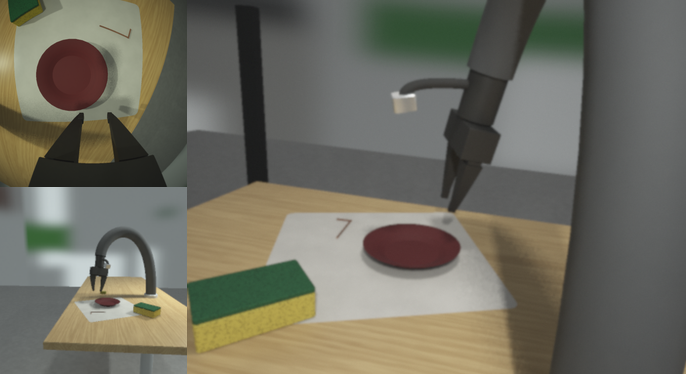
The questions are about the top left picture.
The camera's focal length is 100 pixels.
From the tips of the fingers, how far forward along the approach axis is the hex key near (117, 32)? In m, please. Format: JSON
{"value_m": 0.098}

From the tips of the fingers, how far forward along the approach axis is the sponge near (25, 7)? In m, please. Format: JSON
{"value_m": 0.041}

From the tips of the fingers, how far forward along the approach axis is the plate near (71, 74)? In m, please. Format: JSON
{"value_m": 0.066}

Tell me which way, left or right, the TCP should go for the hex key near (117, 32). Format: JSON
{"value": "right"}

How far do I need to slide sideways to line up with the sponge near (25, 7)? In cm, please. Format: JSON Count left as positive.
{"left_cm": 14.6}

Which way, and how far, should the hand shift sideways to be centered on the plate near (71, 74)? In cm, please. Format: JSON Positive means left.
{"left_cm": 4.9}

